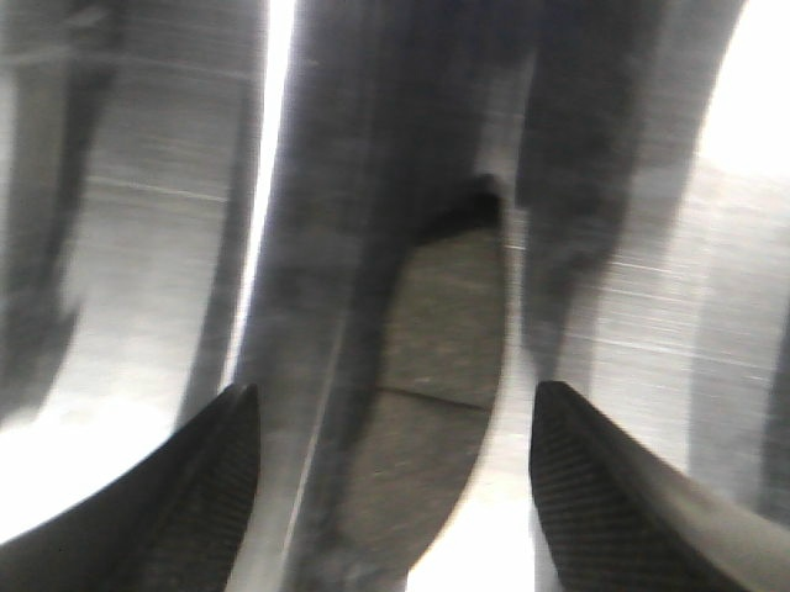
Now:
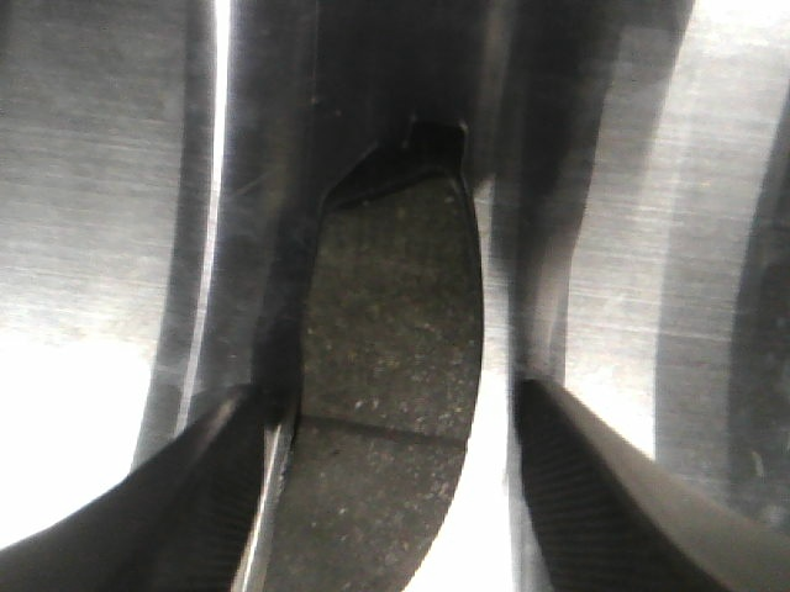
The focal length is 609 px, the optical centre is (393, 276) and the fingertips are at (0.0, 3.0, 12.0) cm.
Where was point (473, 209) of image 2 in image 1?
[503, 251]
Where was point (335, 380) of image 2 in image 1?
[406, 361]
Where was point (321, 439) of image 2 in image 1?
[392, 405]
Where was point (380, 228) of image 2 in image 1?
[448, 257]
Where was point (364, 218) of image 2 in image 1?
[438, 250]
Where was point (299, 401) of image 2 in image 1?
[378, 377]
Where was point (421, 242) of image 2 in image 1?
[477, 267]
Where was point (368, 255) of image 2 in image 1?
[438, 275]
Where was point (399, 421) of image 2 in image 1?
[454, 394]
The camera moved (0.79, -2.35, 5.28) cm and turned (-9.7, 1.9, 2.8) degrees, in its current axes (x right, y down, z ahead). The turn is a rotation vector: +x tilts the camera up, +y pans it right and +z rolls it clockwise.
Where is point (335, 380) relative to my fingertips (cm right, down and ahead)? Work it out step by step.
Same point in image 1: (406, 361)
Lens distortion: small
Without the rotation = (406, 361) rotated by (9.7, -1.9, -2.8) degrees = (387, 257)
Disparity in y = 257 − 380 = -123 px
Pixels from centre = 257 − 276 = -19 px
Depth = (focal length × move down − pixels from centre × move ahead) / disparity = (609 × (-2.35) − (-19) × 5.28) / (-123) = (-1431.15 − (-100.32)) / (-123) = -1330.83 / (-123) = 10.8 cm
Right of the camera = (x − centre x) × depth / focal length = (335 − 393) × 10.8 / 609 = -1.0 cm
Down from the camera = (y − centre y) × depth / focal length = (380 − 276) × 10.8 / 609 = 1.8 cm
From the fingertips = (right, down, depth) − fingertips = (-1.0, 1.8, 10.8) − (0.0, 3.0, 12.0) = (-1.0, -1.2, -1.2) cm
Between the fingers? maybe
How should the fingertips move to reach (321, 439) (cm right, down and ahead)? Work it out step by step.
Same point in image 1: (392, 405)
Lens distortion: small
Without the rotation = (392, 405) rotated by (9.7, -1.9, -2.8) degrees = (376, 300)
Disparity in y = 300 − 439 = -139 px
Pixels from centre = 300 − 276 = 24 px
Depth = (focal length × move down − pixels from centre × move ahead) / disparity = (609 × (-2.35) − 24 × 5.28) / (-139) = (-1431.15 − 126.72) / (-139) = -1557.87 / (-139) = 11.2 cm
Right of the camera = (x − centre x) × depth / focal length = (321 − 393) × 11.2 / 609 = -1.3 cm
Down from the camera = (y − centre y) × depth / focal length = (439 − 276) × 11.2 / 609 = 3.0 cm
From the fingertips = (right, down, depth) − fingertips = (-1.3, 3.0, 11.2) − (0.0, 3.0, 12.0) = (-1.3, 0.0, -0.8) cm
Between the fingers? yes
